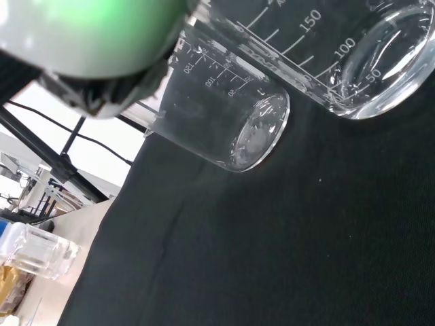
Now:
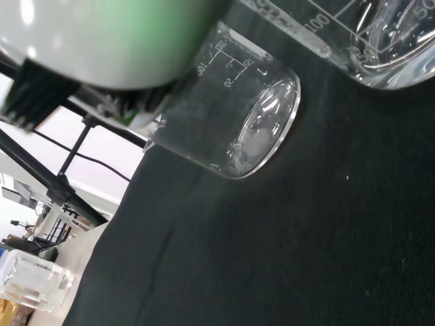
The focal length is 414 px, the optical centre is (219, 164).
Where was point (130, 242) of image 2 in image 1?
[138, 218]
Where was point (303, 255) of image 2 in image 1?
[288, 232]
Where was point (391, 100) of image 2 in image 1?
[352, 127]
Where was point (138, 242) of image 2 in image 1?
[147, 219]
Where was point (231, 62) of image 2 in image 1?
[235, 77]
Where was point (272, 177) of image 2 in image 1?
[266, 174]
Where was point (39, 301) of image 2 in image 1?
[45, 269]
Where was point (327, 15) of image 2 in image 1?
[310, 76]
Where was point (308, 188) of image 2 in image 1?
[293, 185]
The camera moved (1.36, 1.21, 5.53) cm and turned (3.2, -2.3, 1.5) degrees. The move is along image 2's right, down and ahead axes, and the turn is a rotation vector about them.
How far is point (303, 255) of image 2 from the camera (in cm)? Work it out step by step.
Match in image 1: (288, 232)
Lens distortion: small
Without the rotation = (288, 232) rotated by (-3.2, 2.3, -1.5) degrees = (308, 255)
Shift in x = 308 - 303 = 5 px, too small to triangulate
Depth ~ 13.0 cm
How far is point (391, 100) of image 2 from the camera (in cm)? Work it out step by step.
Match in image 1: (352, 127)
Lens distortion: small
Without the rotation = (352, 127) rotated by (-3.2, 2.3, -1.5) degrees = (369, 146)
Shift in y = 146 - 100 = 46 px
Pixels from centre = 146 - 164 = -18 px
Depth = (focal length * move down - pixels from centre * move ahead) / shift = (414 * 1.21 - (-18) * 5.53) / 46 = (500.94 - (-99.54)) / 46 = 600.48 / 46 = 13.1 cm
